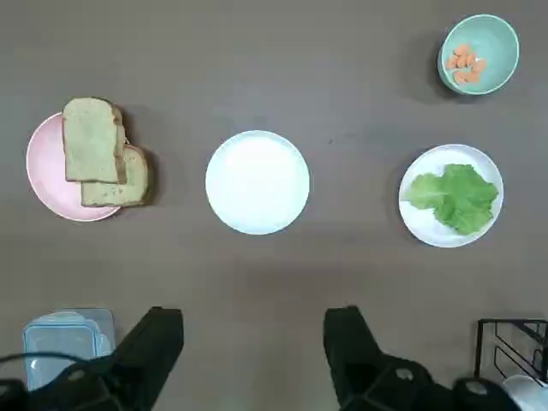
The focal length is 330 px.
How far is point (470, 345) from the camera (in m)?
0.644
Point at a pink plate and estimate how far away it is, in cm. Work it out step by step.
Position in the image: (47, 175)
Endpoints: (34, 132), (90, 221)
Span in pixels = sqrt((90 - 34)^2 + (221 - 132)^2) = 105 px
True span: about 18.4 cm
Depth = focal length * true span / span in pixels = 330 * 18.4 / 105 = 57.8 cm
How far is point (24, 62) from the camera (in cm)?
59.4
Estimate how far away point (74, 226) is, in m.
0.632
